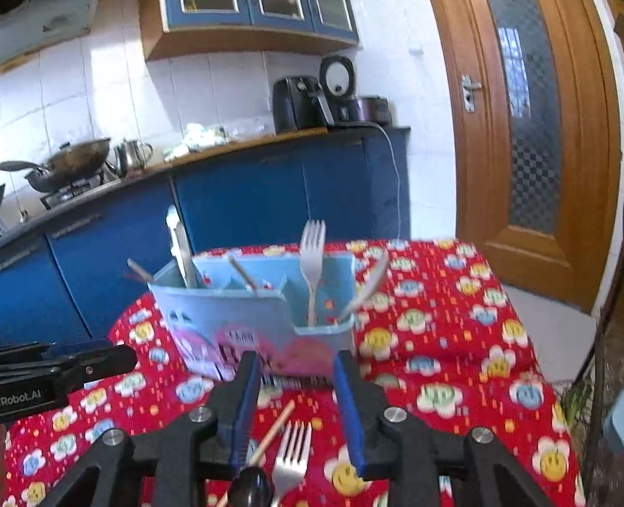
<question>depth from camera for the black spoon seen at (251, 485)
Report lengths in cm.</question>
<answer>Approximately 15.1 centimeters</answer>
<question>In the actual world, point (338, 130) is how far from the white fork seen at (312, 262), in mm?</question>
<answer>Approximately 1036 millimeters</answer>
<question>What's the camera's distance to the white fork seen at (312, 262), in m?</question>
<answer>Approximately 0.257 meters</answer>
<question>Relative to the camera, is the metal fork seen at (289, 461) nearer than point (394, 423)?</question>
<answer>No</answer>
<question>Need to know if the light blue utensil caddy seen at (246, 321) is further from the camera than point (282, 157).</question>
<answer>No</answer>
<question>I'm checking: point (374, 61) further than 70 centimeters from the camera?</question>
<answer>Yes</answer>
